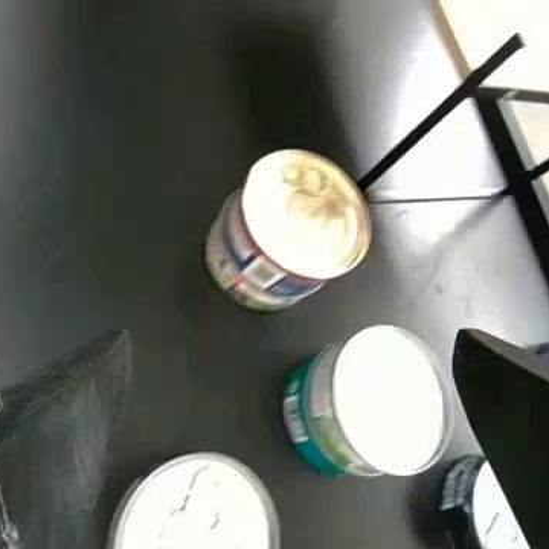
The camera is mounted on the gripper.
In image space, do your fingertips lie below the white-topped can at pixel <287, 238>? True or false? True.
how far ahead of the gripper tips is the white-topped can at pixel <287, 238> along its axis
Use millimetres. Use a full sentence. Along the tool axis, the white-topped can at pixel <287, 238> sits beyond the tool tip by 184 millimeters.
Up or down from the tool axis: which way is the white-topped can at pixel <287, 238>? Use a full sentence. For pointing at the white-topped can at pixel <287, 238>, the required vertical shift in the end effector's frame is down.
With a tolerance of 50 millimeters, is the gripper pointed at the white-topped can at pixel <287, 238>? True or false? true
